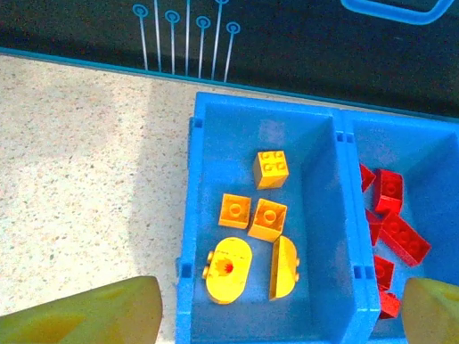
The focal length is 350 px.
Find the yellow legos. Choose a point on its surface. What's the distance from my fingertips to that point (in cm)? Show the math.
Where the fingertips would meet: at (280, 296), depth ≈ 9.3 cm
Yellow legos: at (258, 223), depth ≈ 38.4 cm
Ahead = object depth - fingertip depth = 38.4 - 9.3 = 29.1 cm
Right of the fingertips ≈ -2.0 cm
Down from the fingertips ≈ 2.6 cm
Total distance = √(ahead² + right² + down²) = √(29.1² + (-2.0)² + 2.6²) = 29.3 cm
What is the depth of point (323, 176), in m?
0.372
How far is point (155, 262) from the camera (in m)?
0.366
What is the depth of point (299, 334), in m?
0.363
